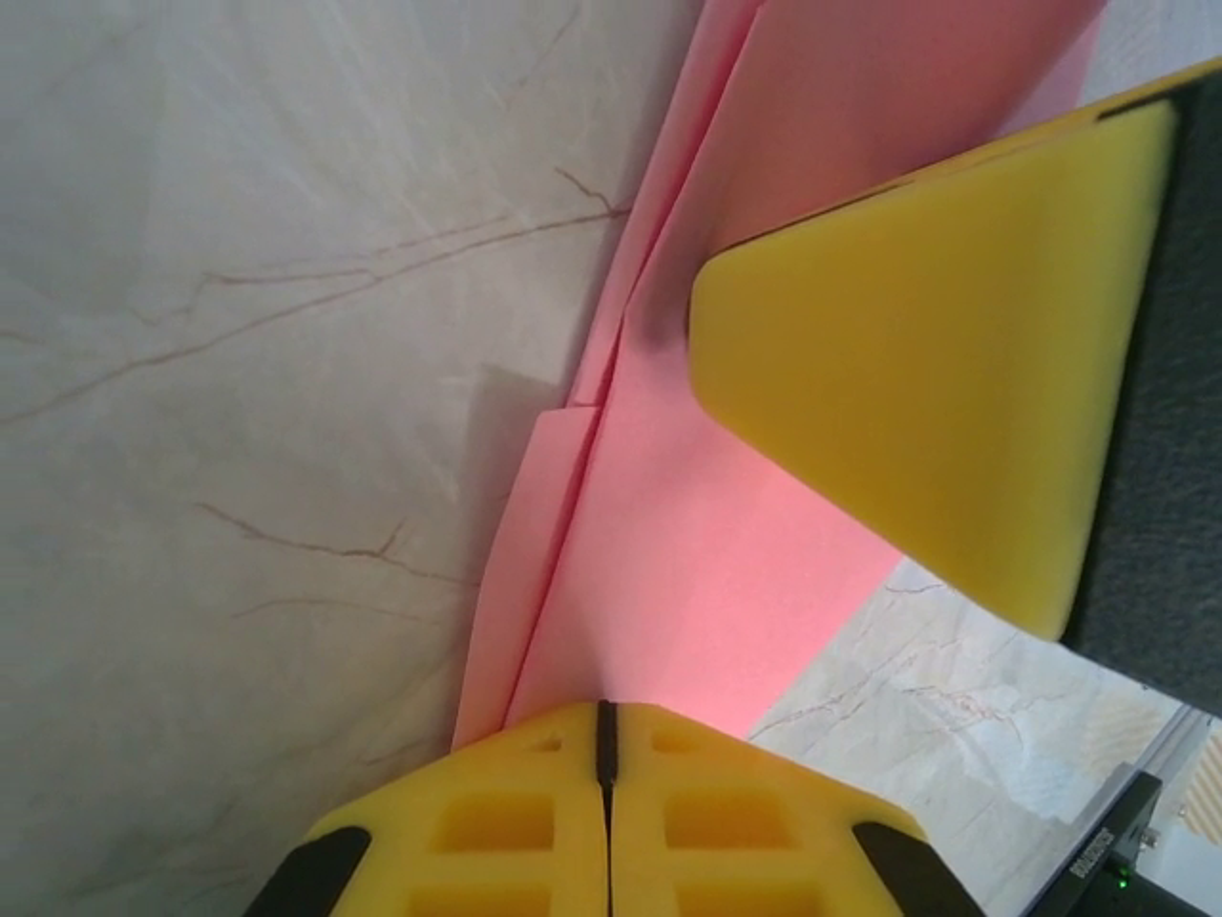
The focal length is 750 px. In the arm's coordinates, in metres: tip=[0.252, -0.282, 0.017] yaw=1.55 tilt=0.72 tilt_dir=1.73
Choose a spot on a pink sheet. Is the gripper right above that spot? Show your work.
Pink sheet: pixel (680, 574)
Spot straight below the gripper: (591, 733)
Offset right in the image ≈ 0.014 m
Offset up in the image ≈ 0.018 m
Image right, in the arm's axes = (cos(yaw), sin(yaw)) = (cos(1.55), sin(1.55)) = (0.021, 1.000)
Image up, in the arm's axes = (-sin(yaw), cos(yaw)) = (-1.000, 0.021)
Move = offset right × image right + offset up × image up = 0.014 × (0.021, 1.000) + 0.018 × (-1.000, 0.021) = (-0.018, 0.014) m
Goal = tip + move = (0.252, -0.282) + (-0.018, 0.014) = (0.234, -0.268) m
Distance to move = √((-0.018)² + 0.014²) = 0.023 m
Lined up (within 0.02 m)? 0.023 ≥ 0.02, so no
